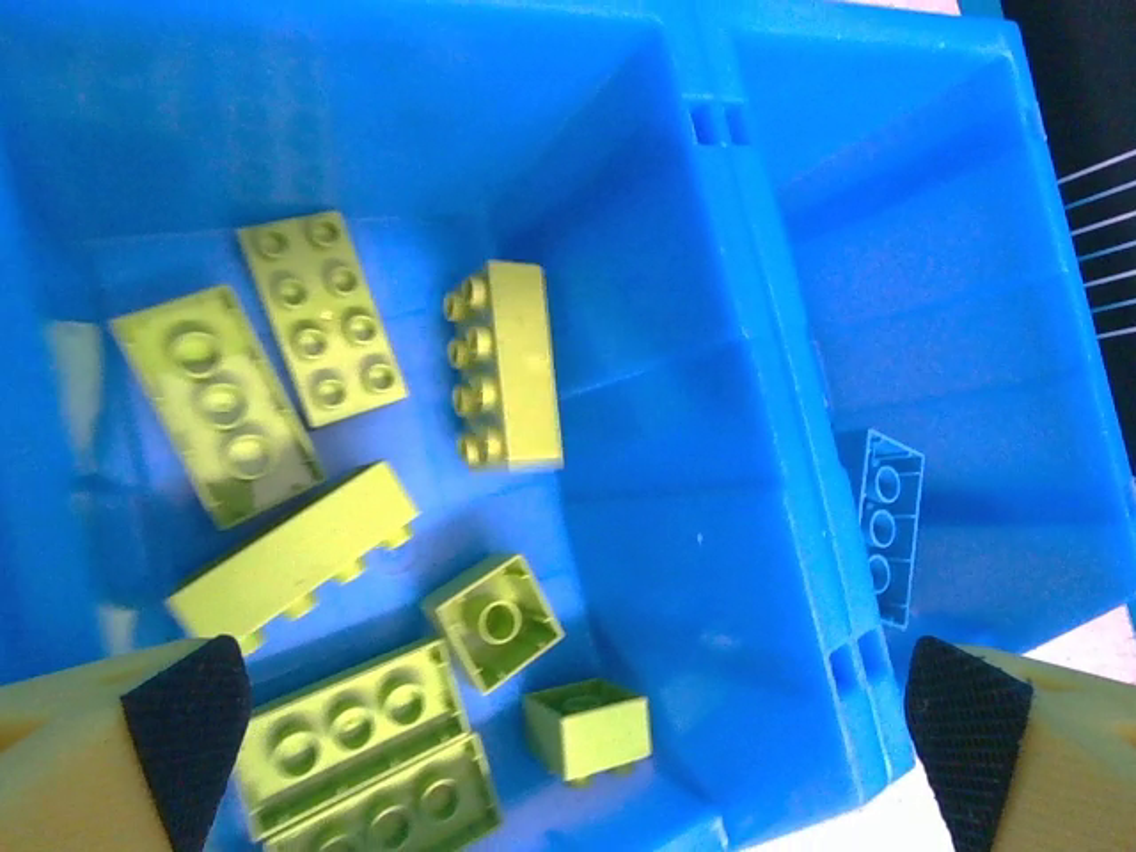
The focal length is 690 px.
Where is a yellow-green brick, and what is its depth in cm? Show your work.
Location: (590, 726)
Edge pixels: (529, 743), (649, 717)
Span in the image = √((649 - 529)² + (743 - 717)²) = 123 px
Real span ≈ 4.1 cm
Depth = focal length × real span / span in the image = 690 × 4.1 / 123 = 23.0 cm
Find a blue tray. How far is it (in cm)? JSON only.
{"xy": [742, 169], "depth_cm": 16.9}
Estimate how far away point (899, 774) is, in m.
0.167
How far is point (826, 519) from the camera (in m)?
0.167
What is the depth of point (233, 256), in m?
0.207
